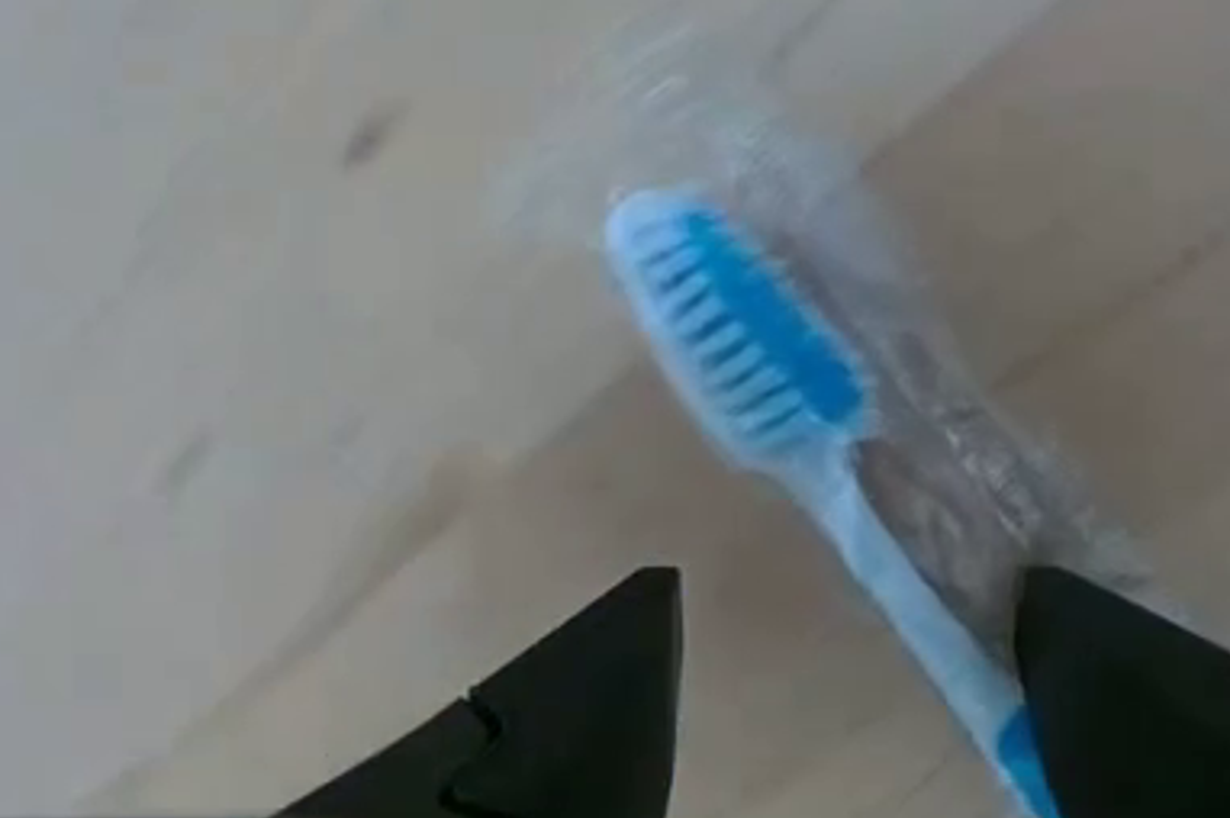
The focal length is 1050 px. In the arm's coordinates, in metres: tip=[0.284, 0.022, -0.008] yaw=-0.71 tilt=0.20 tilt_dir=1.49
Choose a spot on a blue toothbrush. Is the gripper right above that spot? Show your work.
Blue toothbrush: at (819, 487)
Where the gripper would land: (845, 598)
Offset right in the image ≈ -0.003 m
Offset up in the image ≈ 0.012 m
Image right, in the arm's axes = (cos(yaw), sin(yaw)) = (cos(-0.71), sin(-0.71)) = (0.758, -0.652)
Image up, in the arm's axes = (-sin(yaw), cos(yaw)) = (0.652, 0.758)
Move = offset right × image right + offset up × image up = -0.003 × (0.758, -0.652) + 0.012 × (0.652, 0.758) = (0.006, 0.011) m
New position = tip + move = (0.284, 0.022) + (0.006, 0.011) = (0.290, 0.033) m
Length of the move = √(0.006² + 0.011²) = 0.013 m
Lined up (within 0.02 m)? 0.013 < 0.02, so yes
